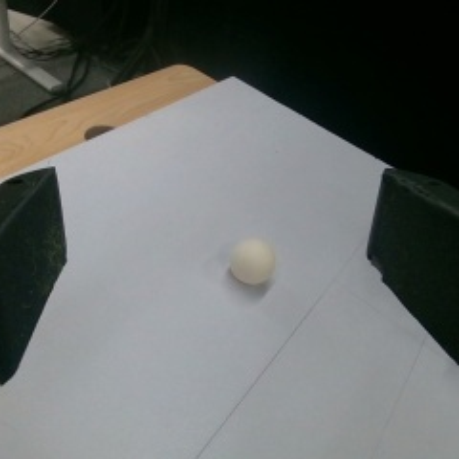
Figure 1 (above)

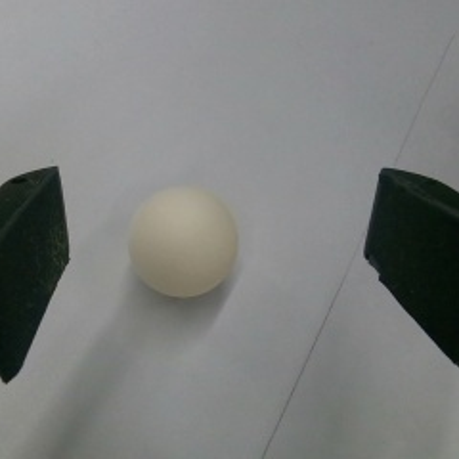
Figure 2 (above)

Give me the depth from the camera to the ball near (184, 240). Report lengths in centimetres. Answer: 13.5
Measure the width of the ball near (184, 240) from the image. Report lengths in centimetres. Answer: 3.8
